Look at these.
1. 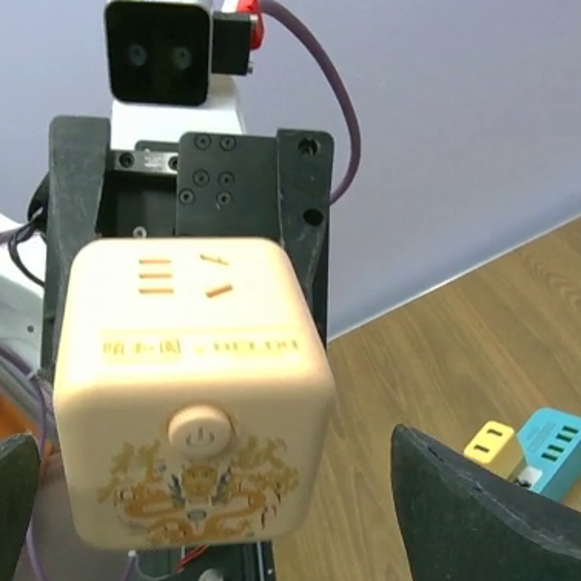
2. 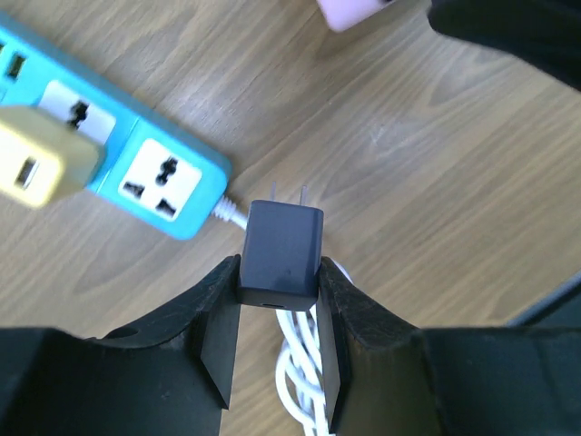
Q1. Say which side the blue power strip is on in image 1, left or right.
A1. Right

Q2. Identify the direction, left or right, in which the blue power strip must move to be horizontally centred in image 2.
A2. Right

